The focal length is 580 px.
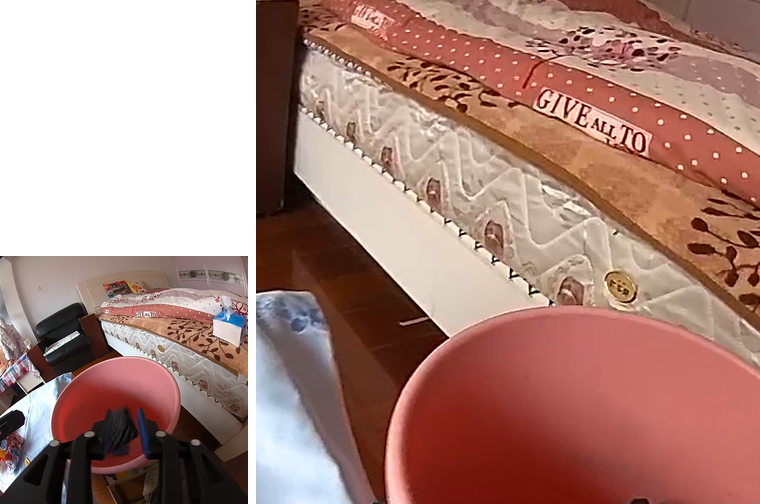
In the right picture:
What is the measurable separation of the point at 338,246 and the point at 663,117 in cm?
90.5

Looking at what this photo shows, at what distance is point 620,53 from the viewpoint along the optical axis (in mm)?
877

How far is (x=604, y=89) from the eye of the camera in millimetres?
722

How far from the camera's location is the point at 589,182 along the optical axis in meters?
0.663

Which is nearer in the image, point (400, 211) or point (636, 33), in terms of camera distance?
point (636, 33)

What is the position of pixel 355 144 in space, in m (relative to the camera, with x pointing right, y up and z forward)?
(-0.296, 0.220, 1.111)

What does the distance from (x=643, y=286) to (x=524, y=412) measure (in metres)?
0.349

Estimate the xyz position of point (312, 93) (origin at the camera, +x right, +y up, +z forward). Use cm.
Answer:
(-43.2, 37.1, 122.7)

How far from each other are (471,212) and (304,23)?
2.506ft

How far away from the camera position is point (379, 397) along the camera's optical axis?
964 millimetres

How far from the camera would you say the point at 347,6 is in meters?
1.210

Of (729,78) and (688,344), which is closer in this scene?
(688,344)

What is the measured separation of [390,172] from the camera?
1015 millimetres

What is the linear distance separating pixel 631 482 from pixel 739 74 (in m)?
0.599

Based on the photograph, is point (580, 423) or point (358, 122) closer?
point (580, 423)

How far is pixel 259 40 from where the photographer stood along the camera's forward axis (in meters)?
1.144

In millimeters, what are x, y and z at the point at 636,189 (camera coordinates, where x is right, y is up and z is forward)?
(140, 72, 634)

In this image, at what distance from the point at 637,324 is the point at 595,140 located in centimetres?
42.6

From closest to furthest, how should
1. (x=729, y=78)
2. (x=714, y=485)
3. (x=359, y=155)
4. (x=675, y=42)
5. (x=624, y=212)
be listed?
(x=714, y=485) → (x=624, y=212) → (x=729, y=78) → (x=675, y=42) → (x=359, y=155)

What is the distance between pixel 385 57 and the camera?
101.0 centimetres

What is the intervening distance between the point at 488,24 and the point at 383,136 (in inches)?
11.14

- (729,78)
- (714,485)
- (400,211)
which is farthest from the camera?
(400,211)

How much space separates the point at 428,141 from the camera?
2.989ft
